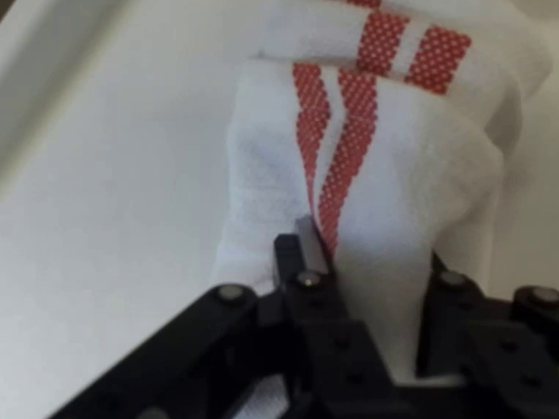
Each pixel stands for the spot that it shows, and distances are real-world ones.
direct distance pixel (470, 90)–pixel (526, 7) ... 57 mm.
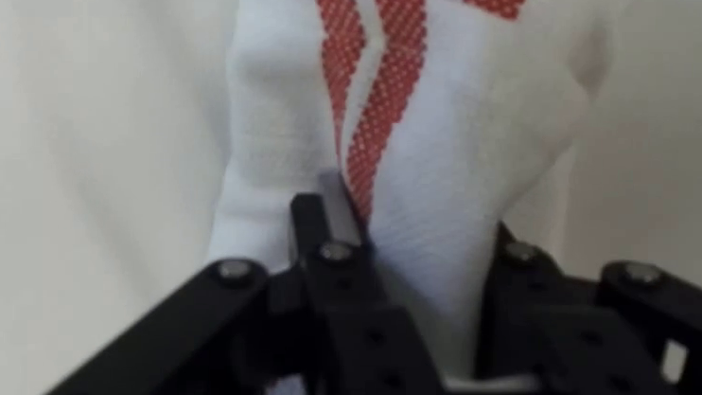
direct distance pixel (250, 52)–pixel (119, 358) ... 87 mm.
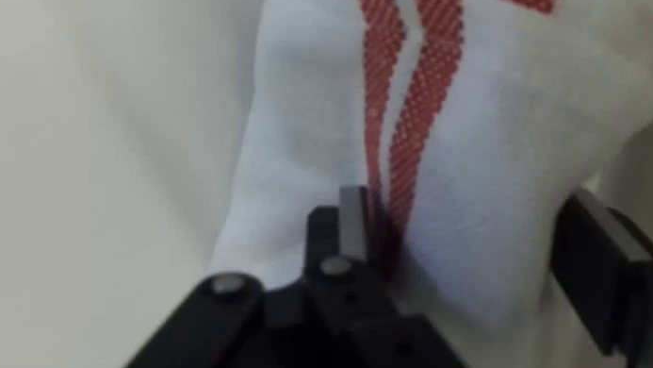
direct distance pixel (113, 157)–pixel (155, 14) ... 46 mm.
